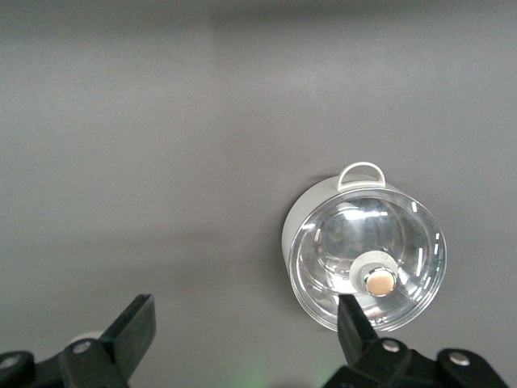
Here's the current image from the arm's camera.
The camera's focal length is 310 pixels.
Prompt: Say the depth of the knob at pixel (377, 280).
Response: 41.9 cm

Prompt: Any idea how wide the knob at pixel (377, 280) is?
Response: 4.2 cm

